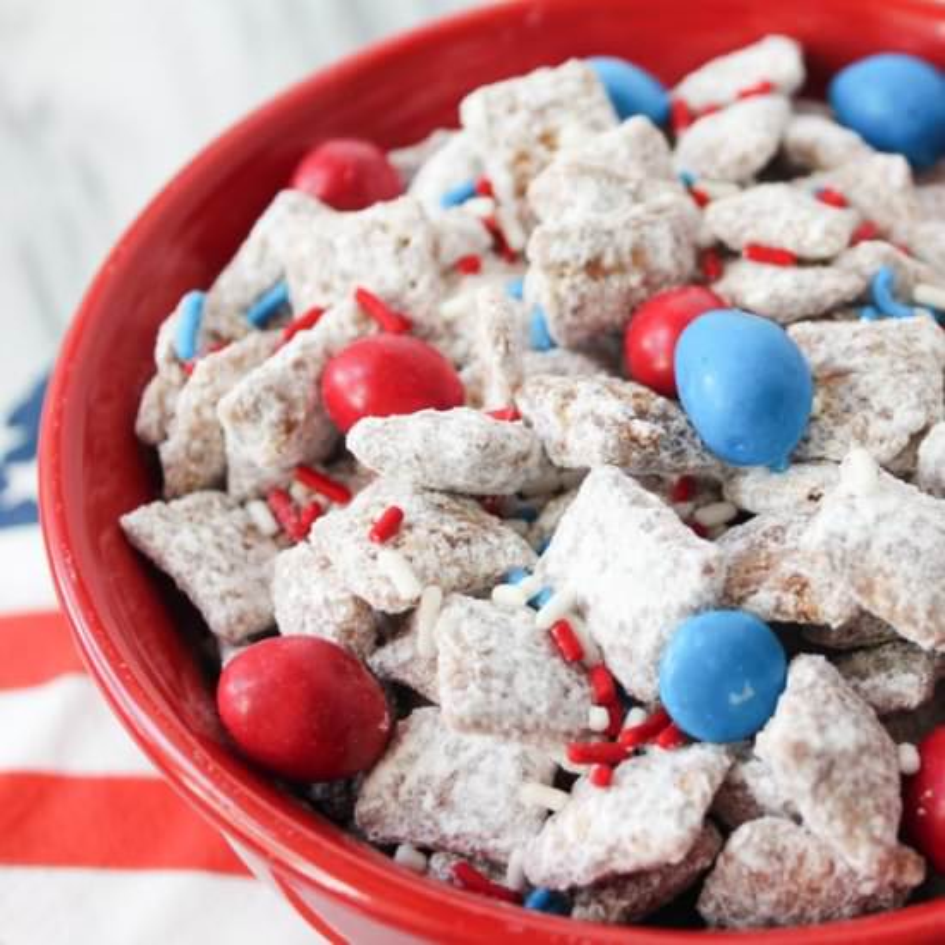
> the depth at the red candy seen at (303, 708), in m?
0.243
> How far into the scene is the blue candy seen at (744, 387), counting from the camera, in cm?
24.7
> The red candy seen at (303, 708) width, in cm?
1.4
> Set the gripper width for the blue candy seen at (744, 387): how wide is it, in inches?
0.5
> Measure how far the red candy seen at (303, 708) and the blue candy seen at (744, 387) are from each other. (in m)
0.054
